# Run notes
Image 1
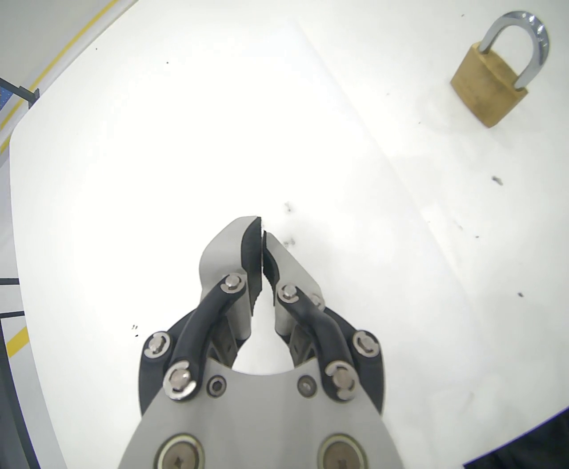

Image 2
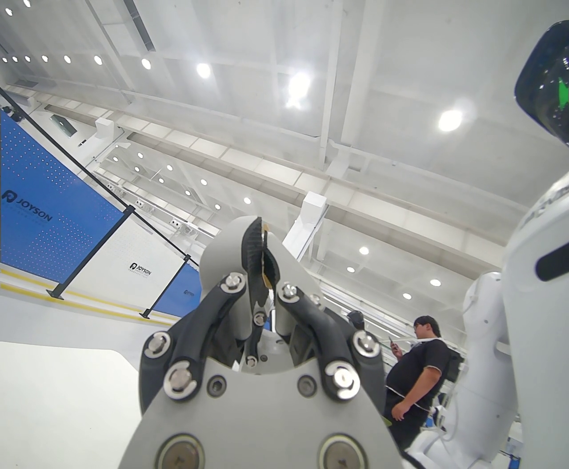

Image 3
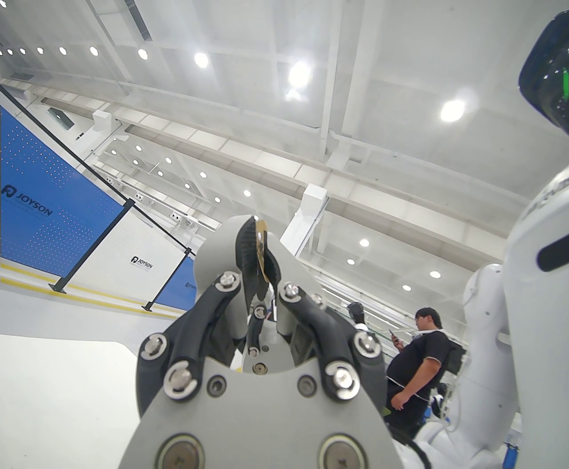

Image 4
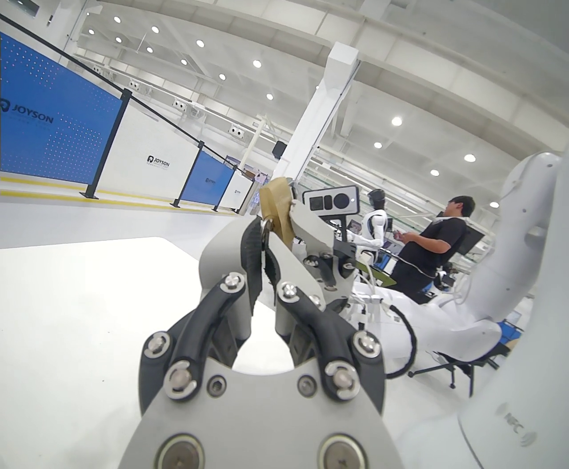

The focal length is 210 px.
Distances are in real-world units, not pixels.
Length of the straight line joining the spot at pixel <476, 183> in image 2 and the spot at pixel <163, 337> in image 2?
The actual distance between the spot at pixel <476, 183> in image 2 and the spot at pixel <163, 337> in image 2 is close to 194.4 in.

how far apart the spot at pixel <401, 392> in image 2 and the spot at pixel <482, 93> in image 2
The segment joining the spot at pixel <401, 392> in image 2 and the spot at pixel <482, 93> in image 2 has a length of 138.2 in.

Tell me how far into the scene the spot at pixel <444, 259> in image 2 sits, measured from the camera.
The spot at pixel <444, 259> in image 2 is at a depth of 171.1 in.

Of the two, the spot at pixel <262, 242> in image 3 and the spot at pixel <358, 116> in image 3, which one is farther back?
Of the spot at pixel <262, 242> in image 3 and the spot at pixel <358, 116> in image 3, the more remote from the camera is the spot at pixel <358, 116> in image 3.

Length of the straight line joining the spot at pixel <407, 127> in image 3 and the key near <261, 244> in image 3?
Between the spot at pixel <407, 127> in image 3 and the key near <261, 244> in image 3, the distance is 162.9 in.

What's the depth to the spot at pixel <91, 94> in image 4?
The spot at pixel <91, 94> in image 4 sits 68.1 in from the camera.

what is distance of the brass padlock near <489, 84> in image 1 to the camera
Looking through the camera, the brass padlock near <489, 84> in image 1 is about 4.5 in away.

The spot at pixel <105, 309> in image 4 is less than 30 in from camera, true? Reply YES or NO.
YES

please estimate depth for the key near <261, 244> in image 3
The key near <261, 244> in image 3 lies at roughly 5.3 in from the camera.

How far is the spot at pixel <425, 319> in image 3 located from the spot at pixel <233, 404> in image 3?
The spot at pixel <425, 319> in image 3 and the spot at pixel <233, 404> in image 3 sit about 79.9 in from each other.

